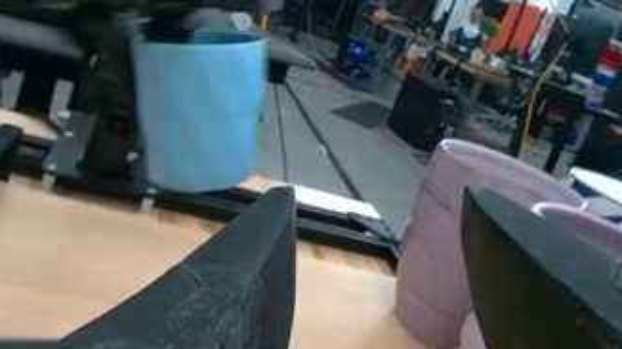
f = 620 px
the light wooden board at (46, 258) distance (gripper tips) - 9.5 inches
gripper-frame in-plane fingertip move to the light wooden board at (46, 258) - 5.7 inches to the left, 4.7 inches down
